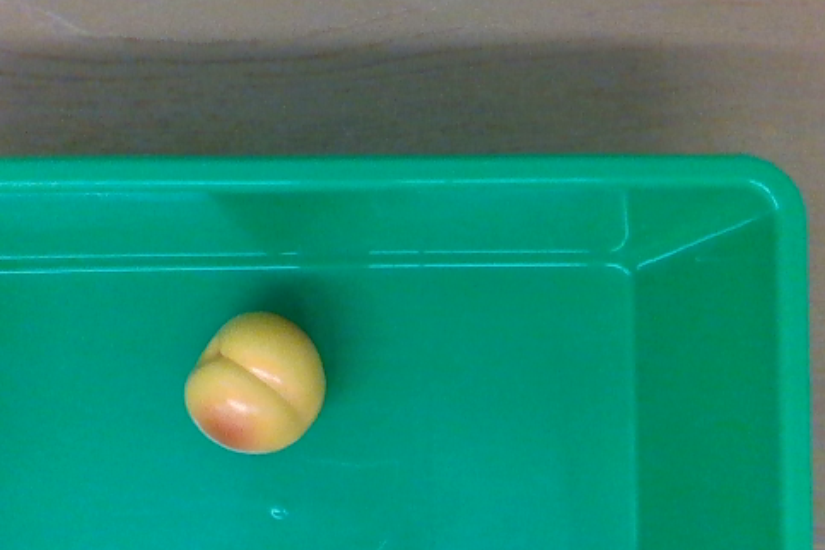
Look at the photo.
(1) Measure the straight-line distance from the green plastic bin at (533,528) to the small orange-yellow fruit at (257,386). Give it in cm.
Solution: Approximately 15.5 cm.
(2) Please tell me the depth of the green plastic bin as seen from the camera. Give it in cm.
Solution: Approximately 50.2 cm.
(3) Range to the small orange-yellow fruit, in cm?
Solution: Approximately 44.3 cm.
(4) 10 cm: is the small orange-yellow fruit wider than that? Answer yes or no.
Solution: No.
